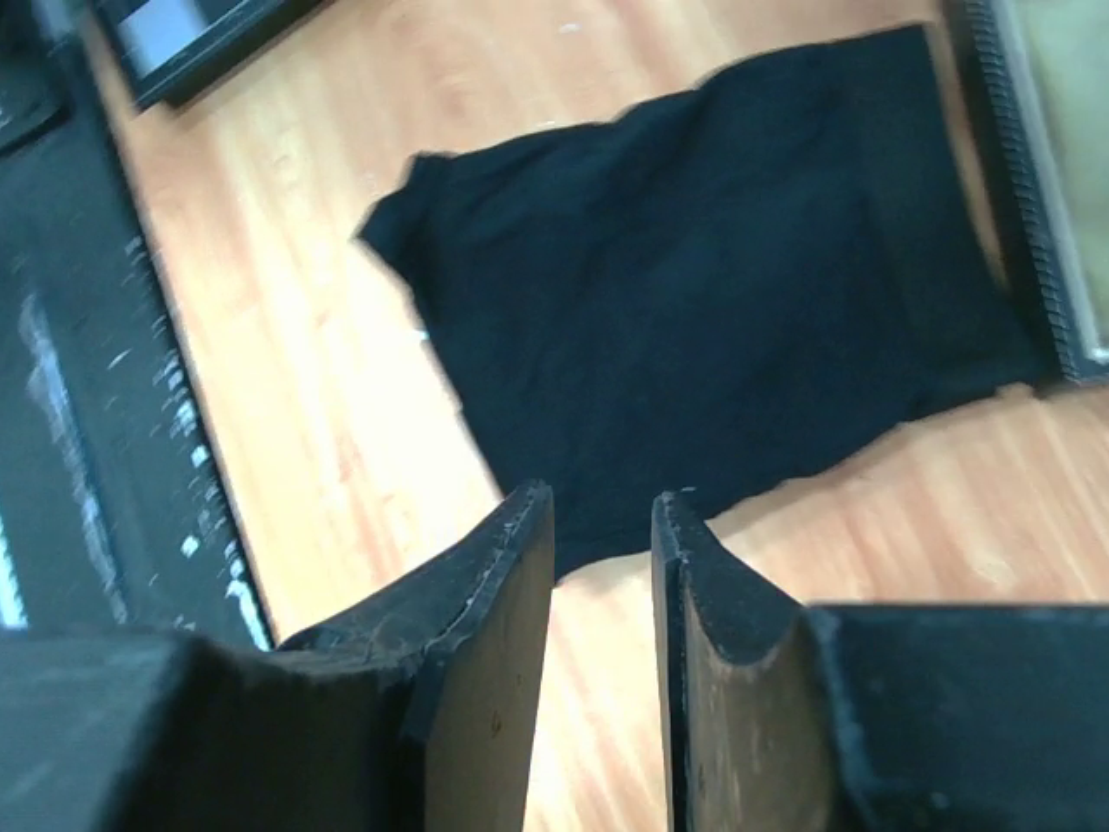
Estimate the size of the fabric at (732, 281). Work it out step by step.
Real size ≈ 22.5 cm
Opposite edges: (452, 381), (961, 201)
Size in the image = √((961 − 452)² + (381 − 201)²) = 540 px
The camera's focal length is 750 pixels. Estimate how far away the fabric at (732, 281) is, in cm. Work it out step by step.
Depth = focal length × real size ÷ size in the image = 750 × 22.5 ÷ 540 = 31.2 cm
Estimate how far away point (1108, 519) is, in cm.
27.6
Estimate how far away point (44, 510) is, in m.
0.367
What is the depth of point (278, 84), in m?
0.375
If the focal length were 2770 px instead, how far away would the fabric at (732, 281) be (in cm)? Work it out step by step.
Depth = focal length × real size ÷ size in the image = 2770 × 22.5 ÷ 540 = 115.4 cm
